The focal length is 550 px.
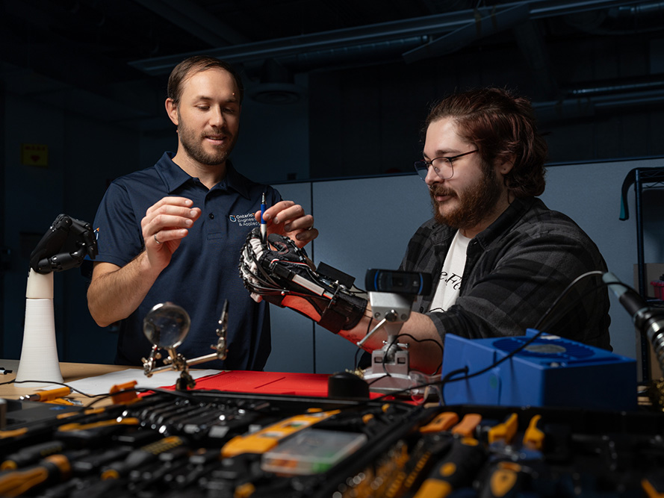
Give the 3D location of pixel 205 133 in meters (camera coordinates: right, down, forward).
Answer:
(-0.37, -0.34, 1.62)

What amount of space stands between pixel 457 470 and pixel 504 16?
3.05 meters

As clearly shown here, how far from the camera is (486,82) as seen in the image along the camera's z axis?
4.72m

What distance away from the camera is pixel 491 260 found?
128 cm

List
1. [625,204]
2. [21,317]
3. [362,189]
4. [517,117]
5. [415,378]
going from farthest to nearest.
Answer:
1. [21,317]
2. [362,189]
3. [625,204]
4. [517,117]
5. [415,378]

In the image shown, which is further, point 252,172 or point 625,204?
point 252,172

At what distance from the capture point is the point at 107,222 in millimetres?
1581

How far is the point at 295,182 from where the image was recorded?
323cm

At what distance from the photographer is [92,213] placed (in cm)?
467

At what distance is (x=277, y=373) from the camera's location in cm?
134

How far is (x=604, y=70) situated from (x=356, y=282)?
299 cm

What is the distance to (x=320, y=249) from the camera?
318 cm

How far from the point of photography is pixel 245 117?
5.28 m

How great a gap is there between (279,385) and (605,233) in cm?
213

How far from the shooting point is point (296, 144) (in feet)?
17.0

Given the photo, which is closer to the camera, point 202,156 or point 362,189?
point 202,156

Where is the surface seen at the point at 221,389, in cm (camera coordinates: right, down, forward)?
(-22, 28, 109)

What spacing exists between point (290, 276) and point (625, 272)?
215 cm

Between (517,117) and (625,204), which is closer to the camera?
(517,117)

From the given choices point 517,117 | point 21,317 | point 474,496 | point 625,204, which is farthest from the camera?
point 21,317

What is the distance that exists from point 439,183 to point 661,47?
3.95 metres

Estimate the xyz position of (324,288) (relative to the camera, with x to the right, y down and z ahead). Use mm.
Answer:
(-15, 80, 1116)

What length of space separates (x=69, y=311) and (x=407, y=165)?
10.2 feet
